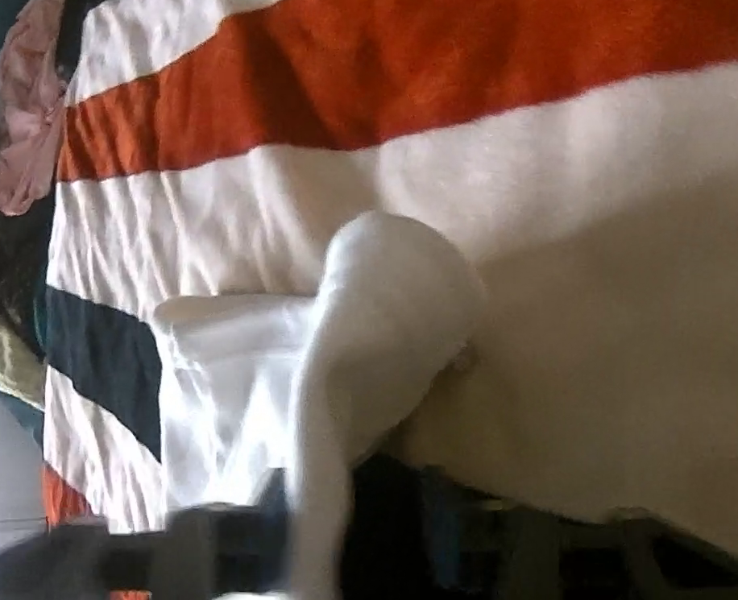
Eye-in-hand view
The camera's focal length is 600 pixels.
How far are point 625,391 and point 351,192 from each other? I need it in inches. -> It comes to 5.3 inches.
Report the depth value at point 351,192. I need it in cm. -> Point 351,192 sits about 23.2 centimeters away.
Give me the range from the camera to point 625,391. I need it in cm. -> Somewhere near 13.4 centimeters.
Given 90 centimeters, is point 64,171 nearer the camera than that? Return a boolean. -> true
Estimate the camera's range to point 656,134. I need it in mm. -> Point 656,134 sits about 128 millimeters away.
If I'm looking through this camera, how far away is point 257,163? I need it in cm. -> I'd say 27.2 centimeters.
